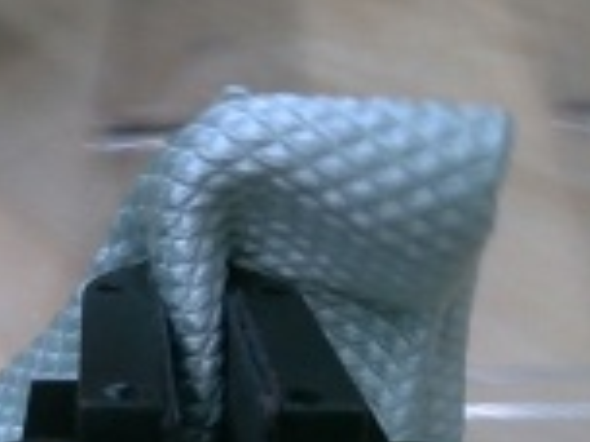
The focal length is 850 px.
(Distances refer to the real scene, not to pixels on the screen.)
Between pixel <525, 436> and pixel <192, 350>, how far is it?
=> 7.6cm
How far is pixel <452, 343> from pixel <452, 203>?
=> 2.4cm
How far back from the lens is pixel <479, 222>?
=> 9.8cm
What depth would a depth sensor at the camera report for pixel <452, 203>?
=> 9.6cm
